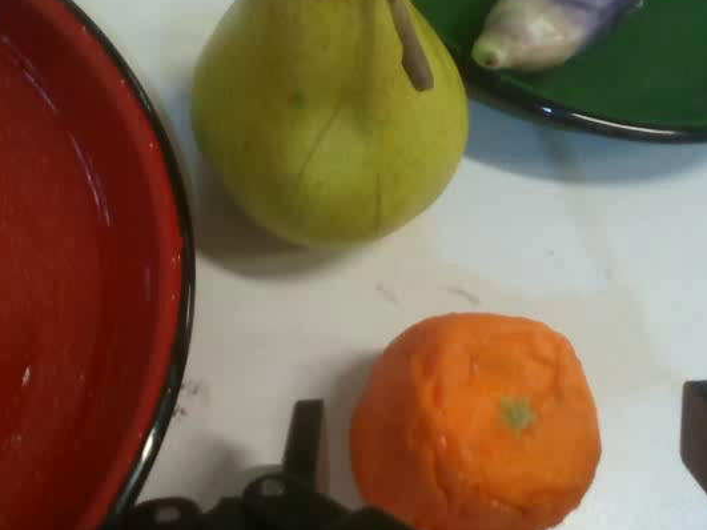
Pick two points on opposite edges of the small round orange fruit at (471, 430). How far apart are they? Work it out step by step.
Real size: about 6.3 cm
Opposite edges: (349, 430), (598, 430)
Size in pixels = 598 - 349 = 249 px
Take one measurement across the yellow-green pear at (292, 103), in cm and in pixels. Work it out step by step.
Real size: about 7.5 cm
Opposite edges: (192, 103), (468, 103)
Size in pixels = 468 - 192 = 276 px
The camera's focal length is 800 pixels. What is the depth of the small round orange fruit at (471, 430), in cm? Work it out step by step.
Distance = focal length * real size / size in pixels = 800 * 6.3 / 249 = 20.2 cm
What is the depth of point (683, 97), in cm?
29.7
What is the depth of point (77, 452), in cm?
20.7
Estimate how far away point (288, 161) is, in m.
0.203
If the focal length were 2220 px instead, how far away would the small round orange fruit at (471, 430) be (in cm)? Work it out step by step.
Distance = focal length * real size / size in pixels = 2220 * 6.3 / 249 = 56.2 cm
